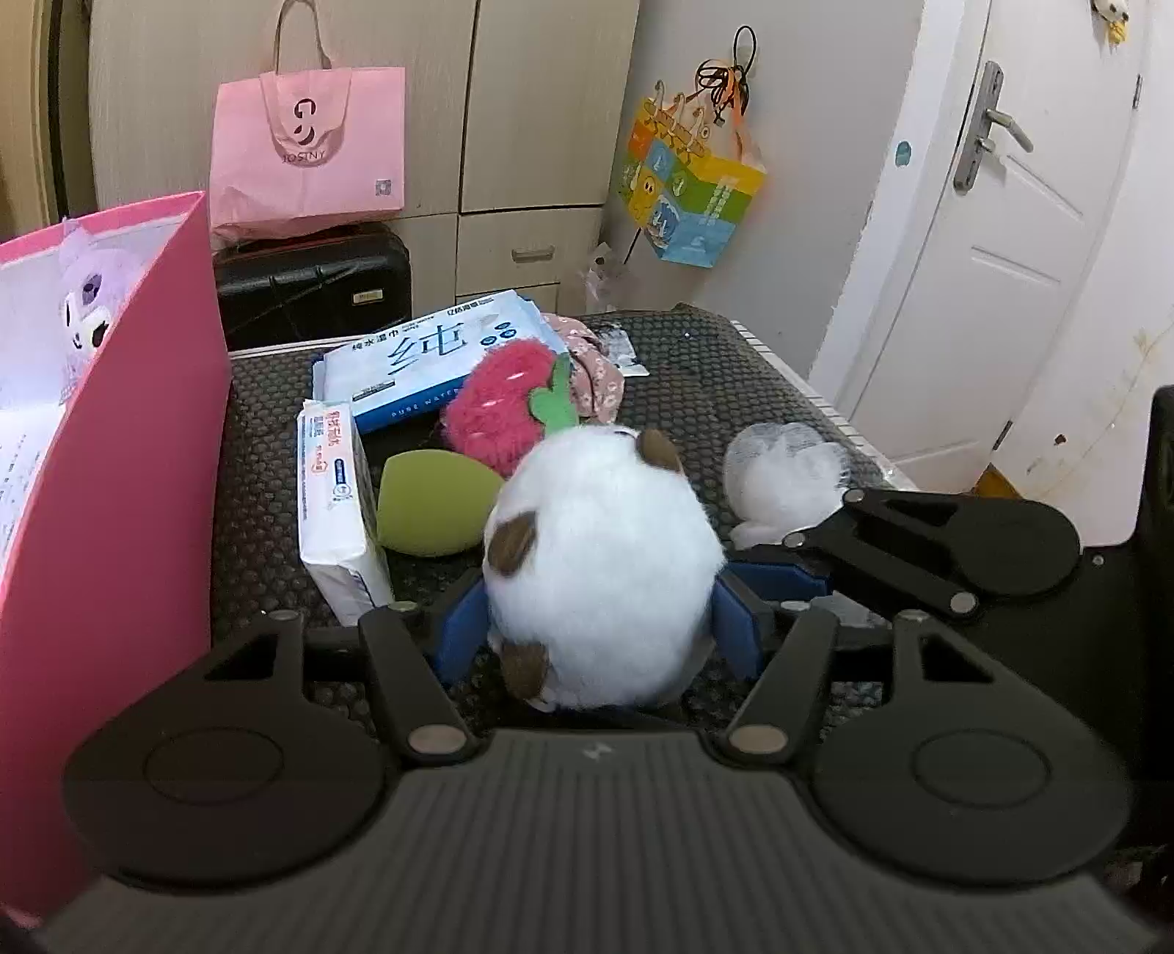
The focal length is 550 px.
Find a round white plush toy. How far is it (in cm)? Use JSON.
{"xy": [602, 566], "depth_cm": 13.2}
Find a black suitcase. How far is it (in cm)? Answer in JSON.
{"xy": [316, 287], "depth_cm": 71.8}
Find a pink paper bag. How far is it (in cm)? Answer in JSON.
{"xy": [309, 147], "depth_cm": 66.1}
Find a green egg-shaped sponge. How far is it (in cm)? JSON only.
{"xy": [434, 507], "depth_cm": 18.6}
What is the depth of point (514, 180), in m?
1.014
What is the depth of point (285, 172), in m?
0.656
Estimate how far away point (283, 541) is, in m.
0.195
